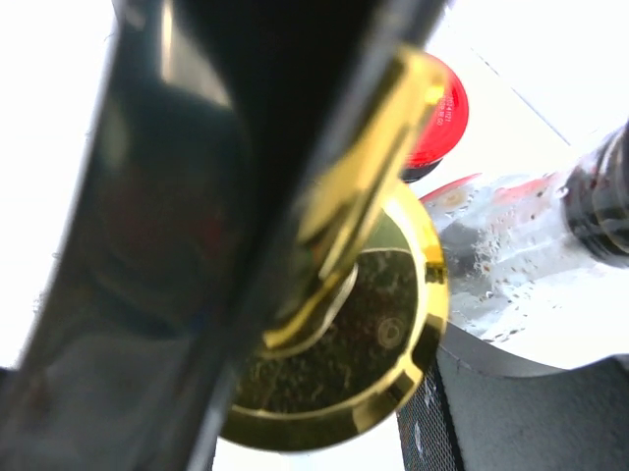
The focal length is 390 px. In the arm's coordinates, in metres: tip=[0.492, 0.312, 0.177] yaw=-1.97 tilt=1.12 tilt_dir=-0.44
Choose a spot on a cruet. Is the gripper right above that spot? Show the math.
Cruet: pixel (344, 392)
Where the gripper would land: (307, 289)
Gap right in the image ~ -0.003 m
Gap up in the image ~ -0.025 m
Image right, in the arm's axes = (cos(yaw), sin(yaw)) = (cos(-1.97), sin(-1.97)) = (-0.389, -0.921)
Image up, in the arm's axes = (-sin(yaw), cos(yaw)) = (0.921, -0.389)
Move = gap right * image right + gap up * image up = -0.003 * (-0.389, -0.921) + (-0.025) * (0.921, -0.389) = (-0.022, 0.012) m
New position = tip + move = (0.492, 0.312) + (-0.022, 0.012) = (0.470, 0.324) m
Length of the move = sqrt((-0.022)**2 + 0.012**2) = 0.025 m
Lined up (within 0.02 m)? 0.025 >= 0.02, so no
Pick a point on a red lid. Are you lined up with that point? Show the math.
Red lid: pixel (440, 109)
Where the gripper would land: (307, 289)
Gap right in the image ~ 0.069 m
Gap up in the image ~ 0.092 m
Image right, in the arm's axes = (cos(yaw), sin(yaw)) = (cos(-1.97), sin(-1.97)) = (-0.389, -0.921)
Image up, in the arm's axes = (-sin(yaw), cos(yaw)) = (0.921, -0.389)
Move = gap right * image right + gap up * image up = 0.069 * (-0.389, -0.921) + 0.092 * (0.921, -0.389) = (0.058, -0.099) m
New position = tip + move = (0.492, 0.312) + (0.058, -0.099) = (0.550, 0.213) m
Length of the move = sqrt(0.058**2 + (-0.099)**2) = 0.115 m
Lined up (within 0.02 m)? 0.115 >= 0.02, so no
